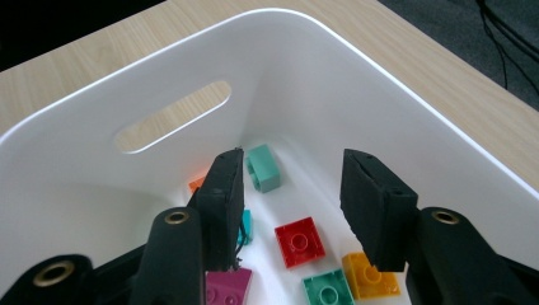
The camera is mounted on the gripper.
<question>Would a coin placed midway between the orange-yellow brick at (365, 275) and the mint brick at (263, 167) be on the right of the mint brick at (263, 167) in the photo?</question>
<answer>yes</answer>
<question>If the image were spun half a turn in its own plane, would the orange-yellow brick at (365, 275) lie to the right or left of the magenta brick at (226, 286)?</question>
<answer>left</answer>
